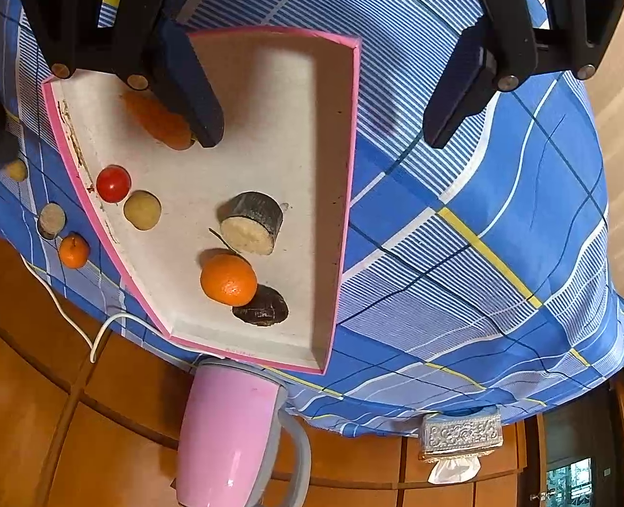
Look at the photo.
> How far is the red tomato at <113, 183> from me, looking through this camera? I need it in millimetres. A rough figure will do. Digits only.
166
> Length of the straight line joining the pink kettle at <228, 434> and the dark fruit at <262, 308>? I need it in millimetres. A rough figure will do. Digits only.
226
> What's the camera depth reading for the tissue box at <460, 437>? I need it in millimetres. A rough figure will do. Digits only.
446
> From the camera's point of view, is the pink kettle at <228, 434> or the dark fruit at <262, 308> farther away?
pink kettle
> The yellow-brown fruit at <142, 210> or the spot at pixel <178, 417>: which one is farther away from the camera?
spot at pixel <178, 417>
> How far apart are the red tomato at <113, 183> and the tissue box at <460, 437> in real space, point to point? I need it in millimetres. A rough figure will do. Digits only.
642
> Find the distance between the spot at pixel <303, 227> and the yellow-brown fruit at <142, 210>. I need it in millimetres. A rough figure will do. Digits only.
110
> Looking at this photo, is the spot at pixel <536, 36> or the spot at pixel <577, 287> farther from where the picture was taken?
spot at pixel <577, 287>
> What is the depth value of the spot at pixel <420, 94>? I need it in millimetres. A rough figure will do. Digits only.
125
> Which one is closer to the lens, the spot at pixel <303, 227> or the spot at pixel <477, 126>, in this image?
spot at pixel <477, 126>
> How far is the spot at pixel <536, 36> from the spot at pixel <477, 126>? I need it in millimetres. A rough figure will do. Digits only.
99
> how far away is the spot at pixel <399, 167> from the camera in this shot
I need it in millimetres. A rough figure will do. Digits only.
146
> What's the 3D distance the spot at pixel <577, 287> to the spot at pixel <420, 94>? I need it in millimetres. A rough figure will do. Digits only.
246
